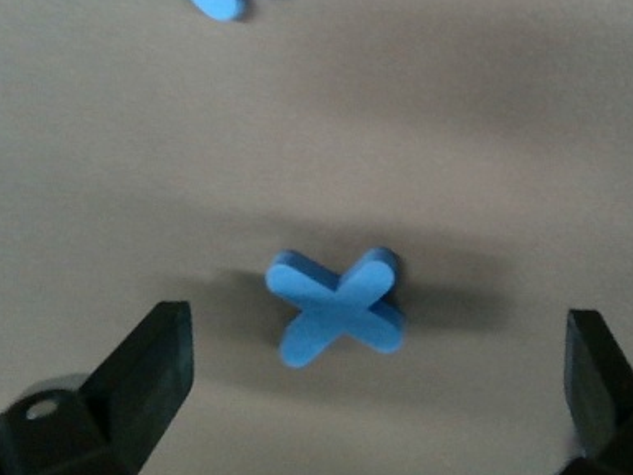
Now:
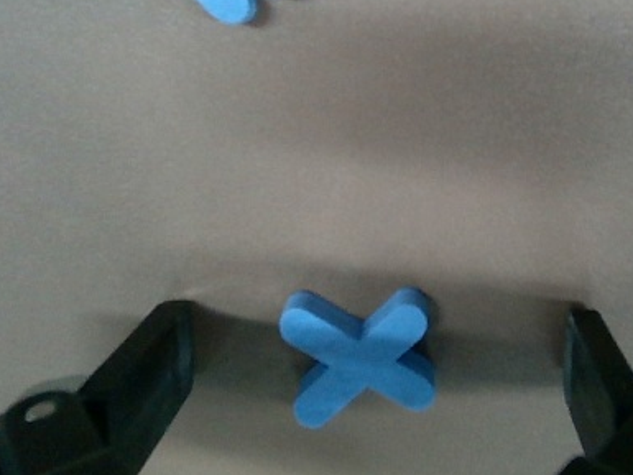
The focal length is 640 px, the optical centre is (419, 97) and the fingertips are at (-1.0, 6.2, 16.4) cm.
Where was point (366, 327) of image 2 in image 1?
[342, 281]
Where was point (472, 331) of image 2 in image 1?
[437, 283]
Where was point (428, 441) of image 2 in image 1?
[397, 379]
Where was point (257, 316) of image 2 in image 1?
[248, 269]
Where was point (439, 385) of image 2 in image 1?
[406, 331]
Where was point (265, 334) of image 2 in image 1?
[255, 284]
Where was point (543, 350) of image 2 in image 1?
[498, 301]
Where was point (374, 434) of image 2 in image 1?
[350, 372]
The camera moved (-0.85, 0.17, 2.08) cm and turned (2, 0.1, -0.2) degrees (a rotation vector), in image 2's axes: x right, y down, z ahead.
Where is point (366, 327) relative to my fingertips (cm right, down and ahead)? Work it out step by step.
Match in image 1: (342, 281)
Lens distortion: small
Without the rotation = (342, 281) rotated by (-2, -0.1, 0.2) degrees = (339, 305)
Disparity in x = 339 − 366 = -27 px
Pixels from centre = 339 − 419 = -80 px
Depth = (focal length × move right − pixels from centre × move ahead) / disparity = (640 × (-0.85) − (-80) × 2.08) / (-27) = (-544 − (-166.4)) / (-27) = -377.6 / (-27) = 14.0 cm
Right of the camera = (x − centre x) × depth / focal length = (366 − 419) × 14.0 / 640 = -1.2 cm
Down from the camera = (y − centre y) × depth / focal length = (327 − 97) × 14.0 / 640 = 5.0 cm
Offset = (right, down, depth) − fingertips = (-1.2, 5.0, 14.0) − (-1.0, 6.2, 16.4) = (-0.2, -1.2, -2.4) cm
Between the fingers? maybe
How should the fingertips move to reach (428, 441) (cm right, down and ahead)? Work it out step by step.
Match in image 1: (397, 379)
Lens distortion: small
Without the rotation = (397, 379) rotated by (-2, -0.1, 0.2) degrees = (394, 406)
Disparity in y = 406 − 441 = -35 px
Pixels from centre = 406 − 97 = 309 px
Depth = (focal length × move down − pixels from centre × move ahead) / disparity = (640 × 0.17 − 309 × 2.08) / (-35) = (108.8 − 642.72) / (-35) = -533.92 / (-35) = 15.3 cm
Right of the camera = (x − centre x) × depth / focal length = (428 − 419) × 15.3 / 640 = 0.2 cm
Down from the camera = (y − centre y) × depth / focal length = (441 − 97) × 15.3 / 640 = 8.2 cm
Offset = (right, down, depth) − fingertips = (0.2, 8.2, 15.3) − (-1.0, 6.2, 16.4) = (1.2, 2.0, -1.1) cm
Between the fingers? no
